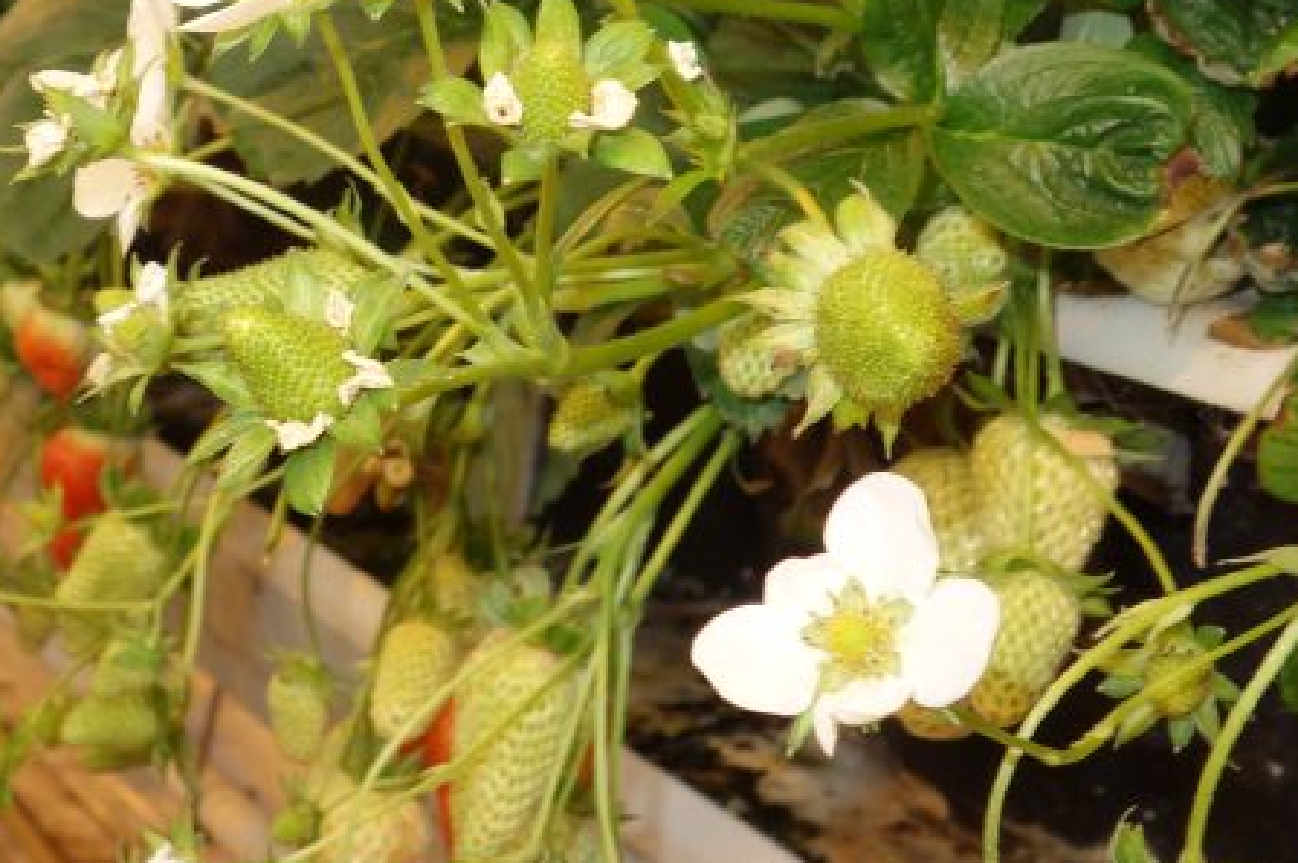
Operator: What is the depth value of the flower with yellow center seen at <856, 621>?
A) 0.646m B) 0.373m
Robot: B) 0.373m
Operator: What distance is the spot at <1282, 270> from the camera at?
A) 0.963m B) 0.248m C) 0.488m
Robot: C) 0.488m
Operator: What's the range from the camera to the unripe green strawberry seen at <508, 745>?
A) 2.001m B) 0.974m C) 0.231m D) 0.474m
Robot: D) 0.474m
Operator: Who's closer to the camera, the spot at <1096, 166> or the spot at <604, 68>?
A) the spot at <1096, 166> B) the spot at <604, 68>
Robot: B) the spot at <604, 68>
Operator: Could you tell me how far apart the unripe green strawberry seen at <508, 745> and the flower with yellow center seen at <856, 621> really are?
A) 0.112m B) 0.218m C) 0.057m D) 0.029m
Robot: A) 0.112m
